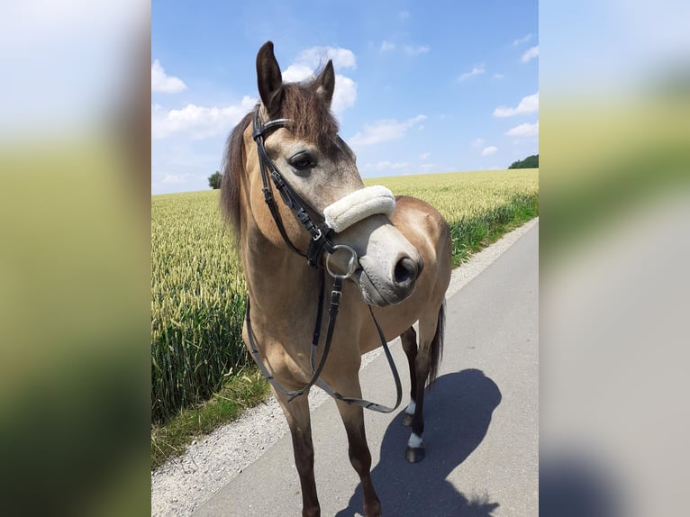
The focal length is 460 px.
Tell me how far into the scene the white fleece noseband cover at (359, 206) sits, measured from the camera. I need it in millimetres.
The distance between the lens and the white fleece noseband cover at (359, 206) is 1157 mm.
